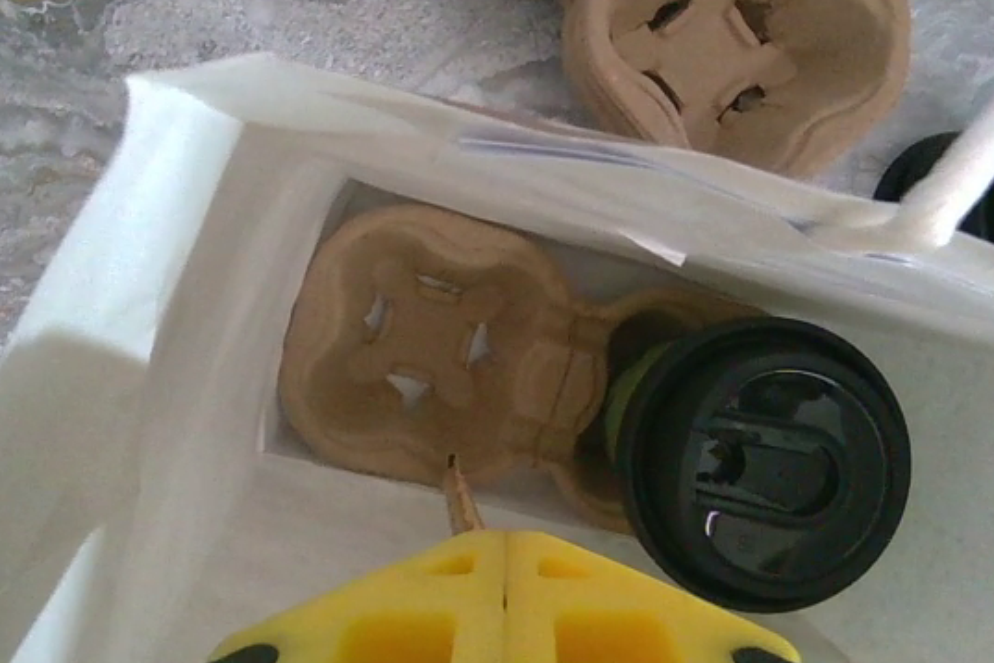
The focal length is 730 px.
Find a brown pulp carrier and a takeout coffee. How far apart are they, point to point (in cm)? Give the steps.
Brown pulp carrier: at (430, 345), depth ≈ 32.1 cm
Takeout coffee: at (763, 467), depth ≈ 20.5 cm
Difference across the image ≈ 10.8 cm
Depth difference = 32.1 - 20.5 = 11.6 cm
Straight-line distance = √(difference across the image² + depth difference²) = √(10.8² + 11.6²) = 15.8 cm
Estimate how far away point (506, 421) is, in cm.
29.4
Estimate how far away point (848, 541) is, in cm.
21.0
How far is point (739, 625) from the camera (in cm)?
6.7
